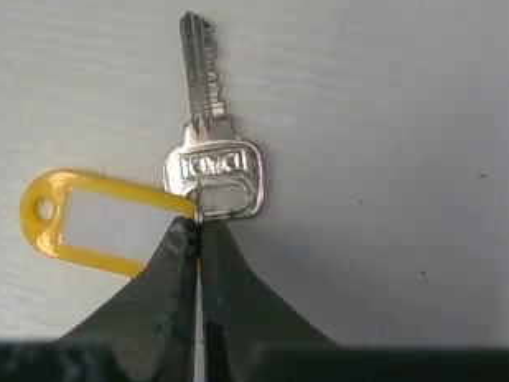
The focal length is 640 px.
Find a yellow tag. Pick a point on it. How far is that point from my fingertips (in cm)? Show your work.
Where the fingertips would meet: pixel (200, 233), depth ≈ 14.9 cm
Yellow tag: pixel (89, 219), depth ≈ 16.0 cm
Ahead = object depth - fingertip depth = 16.0 - 14.9 = 1.1 cm
Right of the fingertips ≈ -2.8 cm
Down from the fingertips ≈ -0.2 cm
Straight-line distance = sqrt(ahead^2 + right^2 + down^2) = sqrt(1.1^2 + (-2.8)^2 + (-0.2)^2) = 3.0 cm
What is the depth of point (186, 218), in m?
0.147
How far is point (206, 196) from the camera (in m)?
0.156
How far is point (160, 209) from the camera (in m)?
0.157
